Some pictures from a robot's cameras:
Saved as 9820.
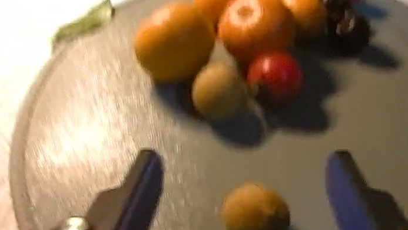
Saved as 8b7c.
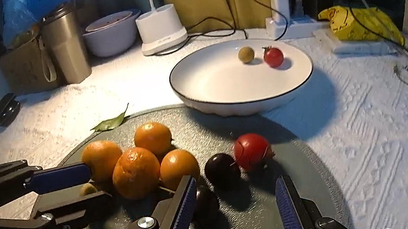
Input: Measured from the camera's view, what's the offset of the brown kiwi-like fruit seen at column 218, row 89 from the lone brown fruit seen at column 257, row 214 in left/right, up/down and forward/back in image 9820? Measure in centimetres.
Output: left: 1.6 centimeters, up: 4.1 centimeters, forward: 5.0 centimeters
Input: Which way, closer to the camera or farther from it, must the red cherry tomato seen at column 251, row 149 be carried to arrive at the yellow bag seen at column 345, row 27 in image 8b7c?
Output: farther
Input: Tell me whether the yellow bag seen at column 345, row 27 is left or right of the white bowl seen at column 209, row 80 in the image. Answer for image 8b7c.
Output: right
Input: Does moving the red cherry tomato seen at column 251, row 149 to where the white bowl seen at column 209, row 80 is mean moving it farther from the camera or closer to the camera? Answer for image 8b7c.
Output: farther
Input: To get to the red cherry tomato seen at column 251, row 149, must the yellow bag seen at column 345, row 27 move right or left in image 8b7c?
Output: left
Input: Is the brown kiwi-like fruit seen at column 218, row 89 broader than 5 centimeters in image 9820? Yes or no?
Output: no
